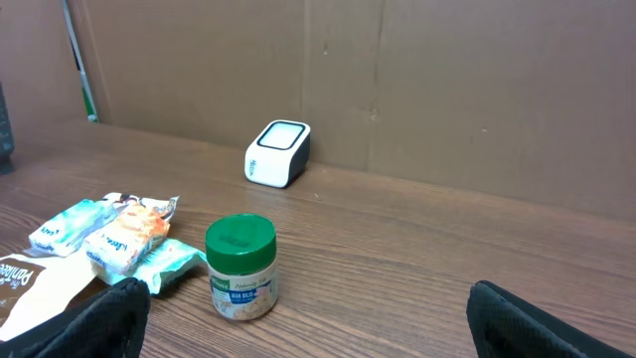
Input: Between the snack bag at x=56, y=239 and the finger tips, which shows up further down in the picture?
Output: the finger tips
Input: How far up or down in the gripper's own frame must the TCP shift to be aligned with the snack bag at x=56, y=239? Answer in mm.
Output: down 127 mm
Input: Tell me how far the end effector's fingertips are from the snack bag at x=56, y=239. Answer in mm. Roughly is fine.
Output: 366 mm
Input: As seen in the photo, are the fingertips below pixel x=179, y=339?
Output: no
